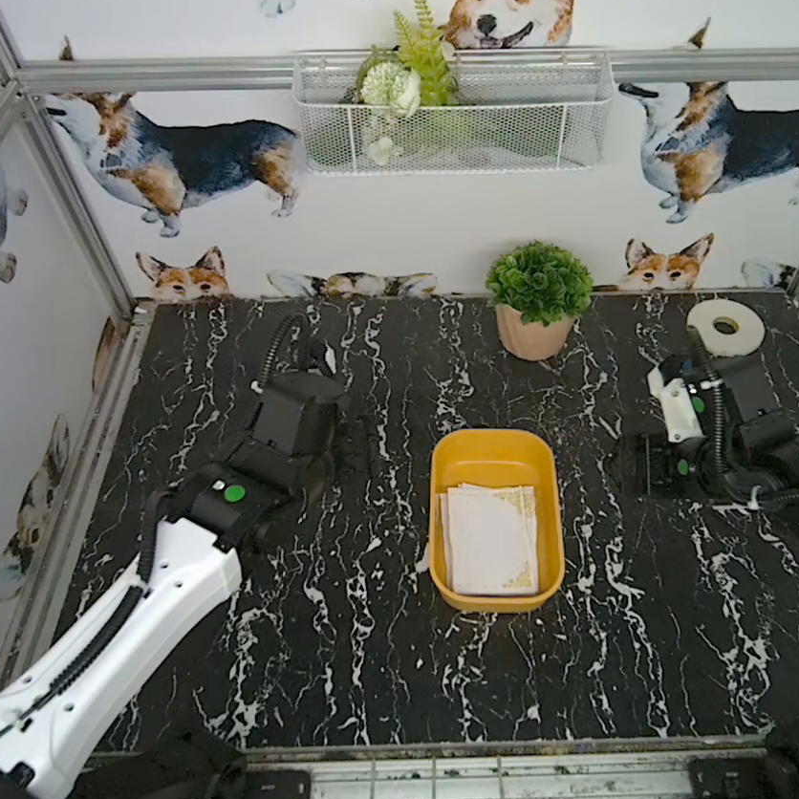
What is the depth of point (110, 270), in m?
1.186
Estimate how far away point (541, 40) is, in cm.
94.3
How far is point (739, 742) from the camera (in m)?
0.808
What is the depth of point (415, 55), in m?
0.819
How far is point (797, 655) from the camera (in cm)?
85.6
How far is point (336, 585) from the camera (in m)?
0.916
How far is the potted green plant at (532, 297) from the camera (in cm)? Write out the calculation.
Physical size ≈ 18.1 cm
Endpoints: (502, 347), (562, 247)
Size in the image = √((562 - 502)² + (347 - 247)²) = 117 px
Focal length ≈ 710 px
Distance from the camera = focal length × physical size / size in the image = 710 × 18.1 / 117 = 109.8 cm
